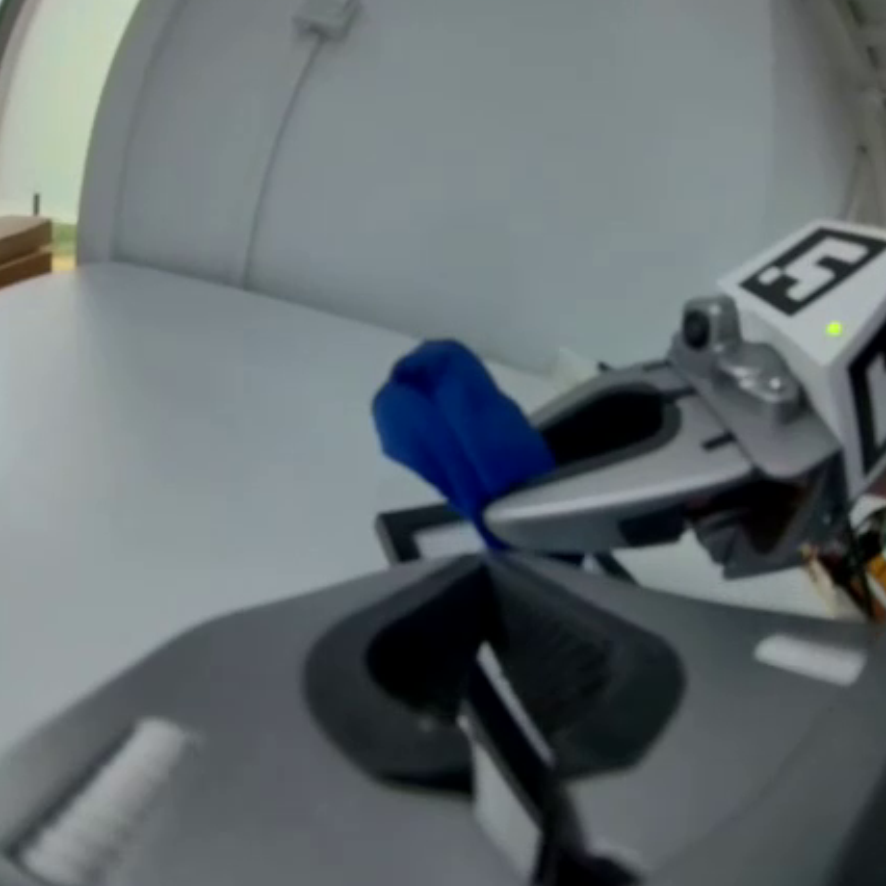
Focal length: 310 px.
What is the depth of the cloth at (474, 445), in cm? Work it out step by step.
Actual size ≈ 6.9 cm
Edges: (391, 371), (520, 486)
Apparent size = √((520 − 391)² + (486 − 371)²) = 173 px
Distance = focal length × actual size / apparent size = 310 × 6.9 / 173 = 12.4 cm
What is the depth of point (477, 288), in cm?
58.4
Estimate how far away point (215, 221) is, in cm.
40.0
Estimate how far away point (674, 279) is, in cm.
69.9
